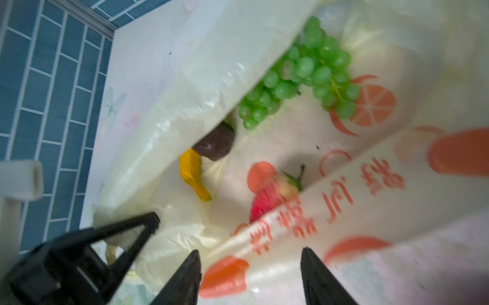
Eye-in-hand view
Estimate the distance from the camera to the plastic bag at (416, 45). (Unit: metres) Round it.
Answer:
Around 0.17 meters.
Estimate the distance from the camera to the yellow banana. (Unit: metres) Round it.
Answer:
Around 0.25 meters.
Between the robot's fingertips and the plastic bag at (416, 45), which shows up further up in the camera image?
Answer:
In the camera image, the plastic bag at (416, 45) appears further up.
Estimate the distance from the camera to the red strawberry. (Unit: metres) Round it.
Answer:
Around 0.17 meters.
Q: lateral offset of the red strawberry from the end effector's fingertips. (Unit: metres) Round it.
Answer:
Looks like 0.03 meters to the right.
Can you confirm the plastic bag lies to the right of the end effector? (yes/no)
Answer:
yes
